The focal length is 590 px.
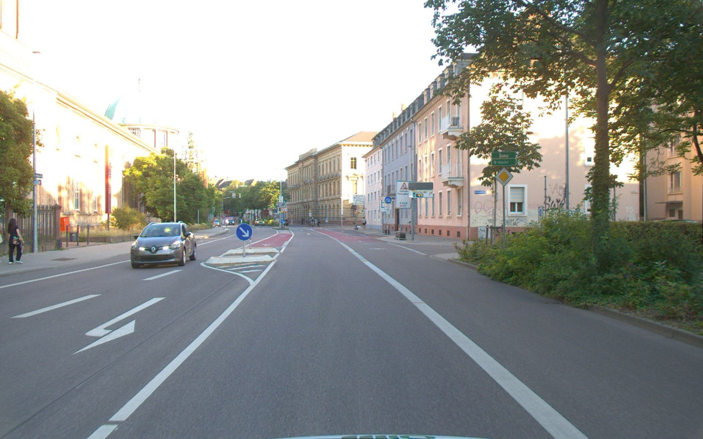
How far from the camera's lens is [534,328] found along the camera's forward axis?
8732 mm

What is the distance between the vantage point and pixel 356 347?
7245 mm

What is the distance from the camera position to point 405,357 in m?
6.61

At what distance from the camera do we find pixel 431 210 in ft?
175

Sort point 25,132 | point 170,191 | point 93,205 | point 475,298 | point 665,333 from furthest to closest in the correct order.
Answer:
1. point 170,191
2. point 93,205
3. point 25,132
4. point 475,298
5. point 665,333

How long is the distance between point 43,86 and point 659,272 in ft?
124

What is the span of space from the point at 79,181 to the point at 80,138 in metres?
3.34

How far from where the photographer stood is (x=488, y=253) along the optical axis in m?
18.4

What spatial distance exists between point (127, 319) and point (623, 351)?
7.13 meters

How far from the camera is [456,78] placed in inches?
632

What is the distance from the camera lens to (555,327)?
8.82 meters

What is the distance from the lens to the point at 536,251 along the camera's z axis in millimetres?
14142

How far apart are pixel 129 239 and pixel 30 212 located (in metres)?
13.5

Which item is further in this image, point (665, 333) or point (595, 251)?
point (595, 251)

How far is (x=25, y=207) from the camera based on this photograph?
980 inches

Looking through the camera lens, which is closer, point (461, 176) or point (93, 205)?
point (461, 176)

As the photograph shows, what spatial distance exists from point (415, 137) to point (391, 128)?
19.3 metres

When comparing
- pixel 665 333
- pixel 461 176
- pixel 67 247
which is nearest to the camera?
pixel 665 333

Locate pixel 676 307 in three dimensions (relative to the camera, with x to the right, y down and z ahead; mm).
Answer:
(4877, 1334, 9047)

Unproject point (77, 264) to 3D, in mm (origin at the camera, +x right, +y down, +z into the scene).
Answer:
(-10681, 1763, 22566)

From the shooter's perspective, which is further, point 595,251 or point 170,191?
point 170,191

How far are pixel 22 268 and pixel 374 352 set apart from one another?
17.3m

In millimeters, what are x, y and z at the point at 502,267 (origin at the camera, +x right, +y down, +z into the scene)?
(3798, 1286, 15446)
